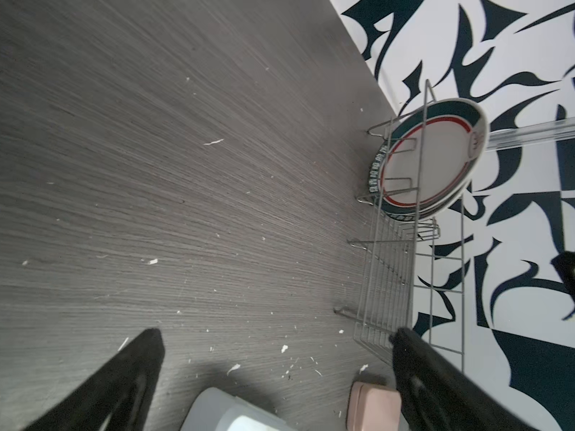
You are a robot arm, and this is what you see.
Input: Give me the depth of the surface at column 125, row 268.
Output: 17.5 cm
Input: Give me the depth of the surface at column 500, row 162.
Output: 70.5 cm
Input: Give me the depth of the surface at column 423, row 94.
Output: 62.1 cm
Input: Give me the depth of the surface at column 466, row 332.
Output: 65.7 cm
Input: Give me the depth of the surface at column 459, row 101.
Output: 39.0 cm
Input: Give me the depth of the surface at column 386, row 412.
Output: 44.9 cm
